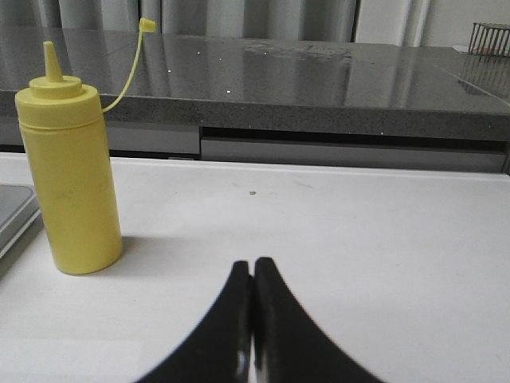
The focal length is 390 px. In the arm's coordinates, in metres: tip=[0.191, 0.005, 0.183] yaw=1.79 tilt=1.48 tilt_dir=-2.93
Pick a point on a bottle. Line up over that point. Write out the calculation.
Bottle: at (69, 171)
Where the gripper would land: below the picture
Error right in the picture ≈ -0.146 m
Error up in the picture ≈ 0.190 m
Picture right, in the arm's axes = (cos(yaw), sin(yaw)) = (cos(1.79), sin(1.79)) = (-0.217, 0.976)
Picture up, in the arm's axes = (-sin(yaw), cos(yaw)) = (-0.976, -0.217)
Move = error right × picture right + error up × picture up = -0.146 × (-0.217, 0.976) + 0.190 × (-0.976, -0.217) = (-0.154, -0.184) m
New position = tip + move = (0.191, 0.005) + (-0.154, -0.184) = (0.037, -0.179) m
Length of the move = √((-0.154)² + (-0.184)²) = 0.240 m
Lined up already (within 0.02 m)? 0.240 ≥ 0.02, so no
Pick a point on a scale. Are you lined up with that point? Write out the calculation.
Scale: at (13, 211)
Where the gripper would land: below the picture
Error right in the picture ≈ -0.237 m
Error up in the picture ≈ 0.243 m
Picture right, in the arm's axes = (cos(yaw), sin(yaw)) = (cos(1.79), sin(1.79)) = (-0.217, 0.976)
Picture up, in the arm's axes = (-sin(yaw), cos(yaw)) = (-0.976, -0.217)
Move = error right × picture right + error up × picture up = -0.237 × (-0.217, 0.976) + 0.243 × (-0.976, -0.217) = (-0.186, -0.284) m
New position = tip + move = (0.191, 0.005) + (-0.186, -0.284) = (0.005, -0.279) m
Length of the move = √((-0.186)² + (-0.284)²) = 0.339 m
Lined up (within 0.02 m)? 0.339 ≥ 0.02, so no
